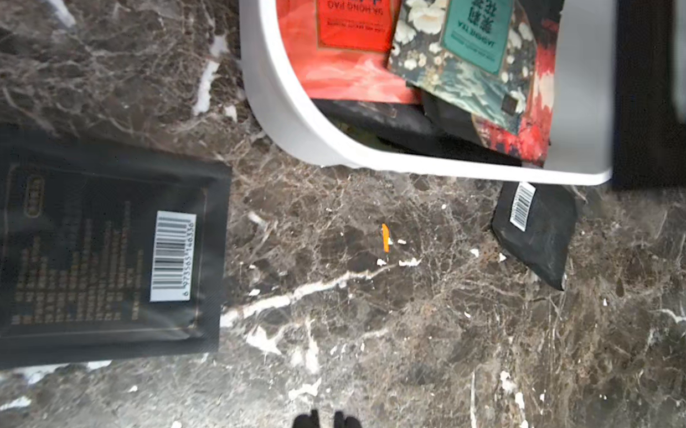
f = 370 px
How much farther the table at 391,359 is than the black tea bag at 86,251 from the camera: 0.07 m.
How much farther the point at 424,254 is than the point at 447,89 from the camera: 0.06 m.
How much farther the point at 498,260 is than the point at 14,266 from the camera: 0.14 m.
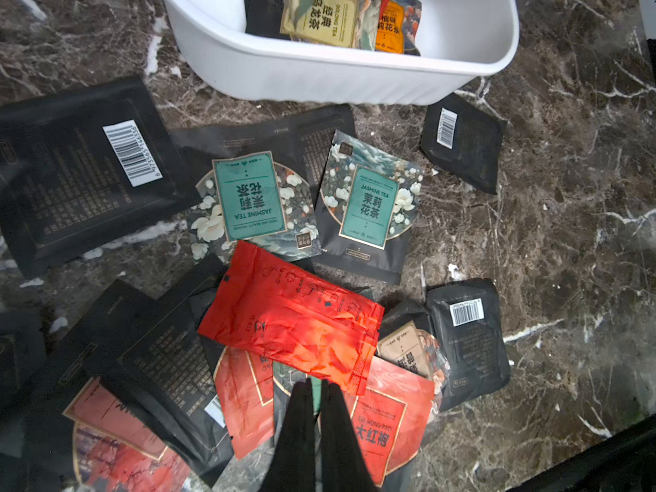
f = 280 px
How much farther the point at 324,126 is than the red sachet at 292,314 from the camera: 0.04 m.
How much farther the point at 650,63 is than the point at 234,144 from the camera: 0.26 m.
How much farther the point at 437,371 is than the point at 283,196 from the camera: 0.04 m.
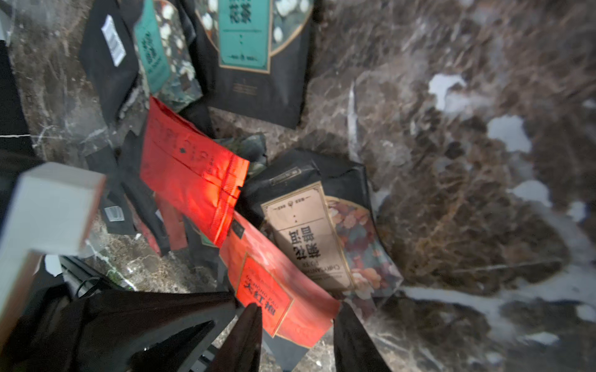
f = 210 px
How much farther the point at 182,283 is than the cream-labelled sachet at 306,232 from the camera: 0.09 m.
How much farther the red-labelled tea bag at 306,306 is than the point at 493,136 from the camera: 0.03 m.
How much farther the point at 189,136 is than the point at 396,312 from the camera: 0.02 m.
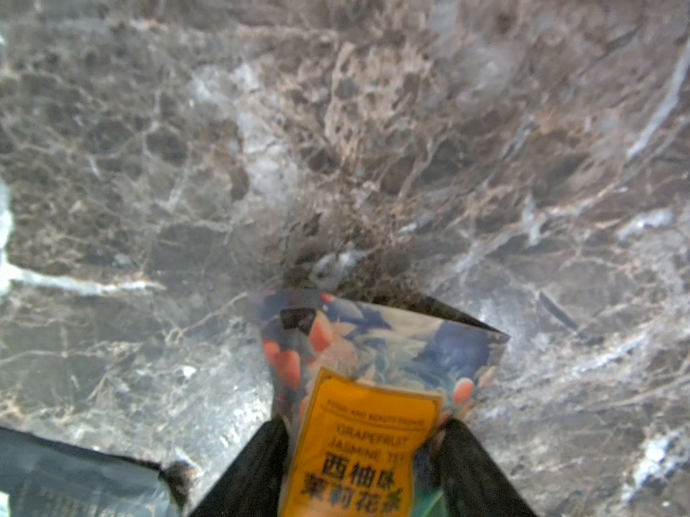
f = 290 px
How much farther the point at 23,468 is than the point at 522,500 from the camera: 0.04 m.
